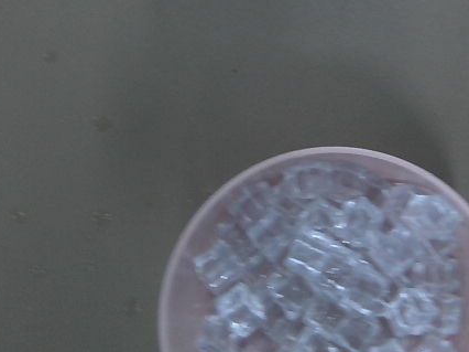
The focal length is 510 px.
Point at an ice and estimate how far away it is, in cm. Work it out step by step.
Location: (414, 310)
Endpoints: (390, 312), (438, 312)
Size in the image = 438 - 390 = 48 px
Physical size ~ 3.1 cm
Depth = focal length * physical size / size in the image = 510 * 3.1 / 48 = 32.9 cm
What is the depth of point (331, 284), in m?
0.319
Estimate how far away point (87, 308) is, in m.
0.399
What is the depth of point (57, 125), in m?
0.404
